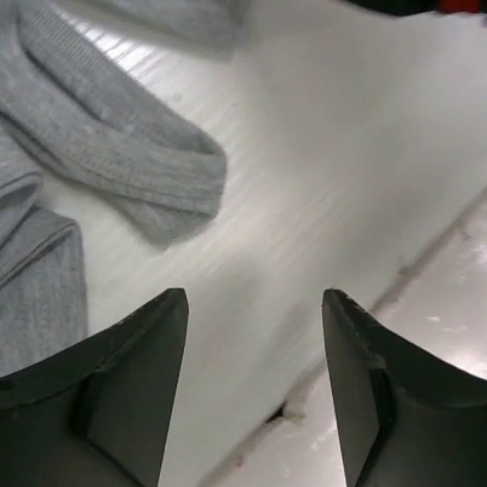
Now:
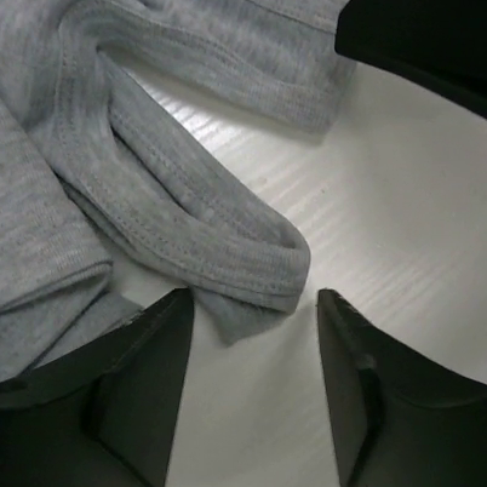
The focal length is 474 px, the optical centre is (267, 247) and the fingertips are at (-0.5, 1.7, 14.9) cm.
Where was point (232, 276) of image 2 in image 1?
[157, 183]
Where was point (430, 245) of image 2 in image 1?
[332, 152]
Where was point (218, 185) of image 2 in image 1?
[136, 102]
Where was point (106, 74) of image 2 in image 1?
out of view
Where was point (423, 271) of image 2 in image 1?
[326, 176]
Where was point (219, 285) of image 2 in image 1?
[146, 192]
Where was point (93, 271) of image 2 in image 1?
[25, 182]
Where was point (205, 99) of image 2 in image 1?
[113, 18]
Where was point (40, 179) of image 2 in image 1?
out of view
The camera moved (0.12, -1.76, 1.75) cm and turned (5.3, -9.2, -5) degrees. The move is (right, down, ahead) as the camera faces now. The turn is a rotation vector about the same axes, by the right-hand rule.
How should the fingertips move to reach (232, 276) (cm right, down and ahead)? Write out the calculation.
Match in image 1: (157, 183)
Lens distortion: small
Corrected for the turn = (157, 183) rotated by (-5.3, 9.2, 5) degrees = (239, 222)
Parallax in y = 222 − 276 = -54 px
Pixels from centre = 222 − 247 = -25 px
Depth = (focal length × move down − pixels from centre × move ahead) / parallax = (474 × (-1.76) − (-25) × 1.75) / (-54) = (-834.24 − (-43.75)) / (-54) = -790.49 / (-54) = 14.6 cm
Right of the camera = (x − centre x) × depth / focal length = (232 − 267) × 14.6 / 474 = -1.1 cm
Down from the camera = (y − centre y) × depth / focal length = (276 − 247) × 14.6 / 474 = 0.9 cm
From the fingertips = (right, down, depth) − fingertips = (-1.1, 0.9, 14.6) − (-0.5, 1.7, 14.9) = (-0.6, -0.8, -0.3) cm
Would closing now pinch that exact spot? yes
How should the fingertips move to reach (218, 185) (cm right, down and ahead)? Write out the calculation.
Match in image 1: (136, 102)
Lens distortion: small
Corrected for the turn = (136, 102) rotated by (-5.3, 9.2, 5) degrees = (228, 145)
Parallax in y = 145 − 185 = -40 px
Pixels from centre = 145 − 247 = -102 px
Depth = (focal length × move down − pixels from centre × move ahead) / parallax = (474 × (-1.76) − (-102) × 1.75) / (-40) = (-834.24 − (-178.5)) / (-40) = -655.74 / (-40) = 16.4 cm
Right of the camera = (x − centre x) × depth / focal length = (218 − 267) × 16.4 / 474 = -1.7 cm
Down from the camera = (y − centre y) × depth / focal length = (185 − 247) × 16.4 / 474 = -2.1 cm
From the fingertips = (right, down, depth) − fingertips = (-1.7, -2.1, 16.4) − (-0.5, 1.7, 14.9) = (-1.2, -3.8, 1.5) cm
Would closing now pinch that exact spot? no
